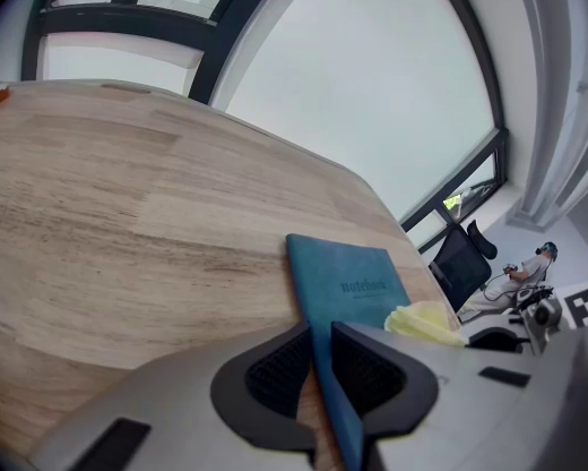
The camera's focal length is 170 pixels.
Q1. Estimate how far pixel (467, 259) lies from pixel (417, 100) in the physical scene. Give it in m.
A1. 1.137 metres

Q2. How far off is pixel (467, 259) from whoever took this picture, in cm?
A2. 87.5 centimetres

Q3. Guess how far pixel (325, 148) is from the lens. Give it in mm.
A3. 811 millimetres

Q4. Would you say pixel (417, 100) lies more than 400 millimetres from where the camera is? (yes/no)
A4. Yes

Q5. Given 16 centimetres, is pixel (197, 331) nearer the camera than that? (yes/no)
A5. Yes

